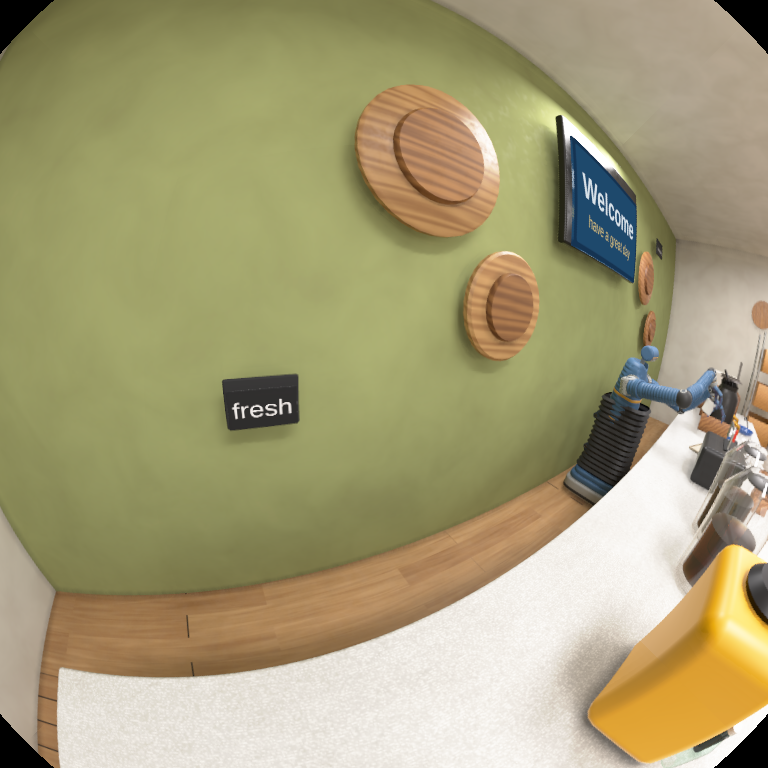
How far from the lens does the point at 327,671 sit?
0.420 meters

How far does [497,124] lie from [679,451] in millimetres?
2283

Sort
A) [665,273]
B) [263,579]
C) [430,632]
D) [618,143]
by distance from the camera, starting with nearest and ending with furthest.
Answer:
[430,632] < [263,579] < [618,143] < [665,273]

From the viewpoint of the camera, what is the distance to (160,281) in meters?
0.764

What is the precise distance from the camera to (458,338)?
139.0 centimetres

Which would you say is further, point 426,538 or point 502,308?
point 426,538

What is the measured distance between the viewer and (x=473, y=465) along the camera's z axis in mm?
1756

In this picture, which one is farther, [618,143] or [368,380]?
[618,143]

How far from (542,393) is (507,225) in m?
1.133

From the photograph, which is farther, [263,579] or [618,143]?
[618,143]

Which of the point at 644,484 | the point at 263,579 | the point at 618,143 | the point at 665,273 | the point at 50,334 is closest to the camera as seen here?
the point at 50,334

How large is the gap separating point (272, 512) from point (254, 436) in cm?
39.7

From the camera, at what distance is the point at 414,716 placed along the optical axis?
0.328m

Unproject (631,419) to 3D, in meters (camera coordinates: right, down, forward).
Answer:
(1.860, 0.267, 1.757)

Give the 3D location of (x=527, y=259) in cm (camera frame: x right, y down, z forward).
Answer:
(79.0, -68.5, 145.7)

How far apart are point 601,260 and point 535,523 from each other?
1929 millimetres

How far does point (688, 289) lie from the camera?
3121 millimetres

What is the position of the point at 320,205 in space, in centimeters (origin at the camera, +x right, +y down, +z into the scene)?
(-22.3, -62.6, 92.9)

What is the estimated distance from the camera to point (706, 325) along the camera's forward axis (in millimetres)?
2918

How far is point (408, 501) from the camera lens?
1.589 metres

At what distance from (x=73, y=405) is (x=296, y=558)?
126.0 cm

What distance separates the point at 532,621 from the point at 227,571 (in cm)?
138.3

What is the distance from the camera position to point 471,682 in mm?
397
